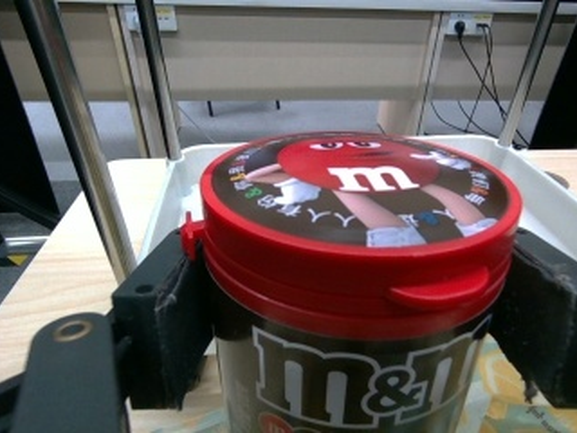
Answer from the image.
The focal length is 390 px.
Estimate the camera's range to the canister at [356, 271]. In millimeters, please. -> roughly 56 millimeters
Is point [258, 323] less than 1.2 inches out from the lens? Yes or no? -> no
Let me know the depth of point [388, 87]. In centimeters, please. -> roughly 159.4 centimeters
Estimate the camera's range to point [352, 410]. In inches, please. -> roughly 2.7 inches
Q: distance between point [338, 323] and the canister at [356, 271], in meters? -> roughly 0.010 meters
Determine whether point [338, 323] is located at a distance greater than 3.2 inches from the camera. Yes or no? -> no
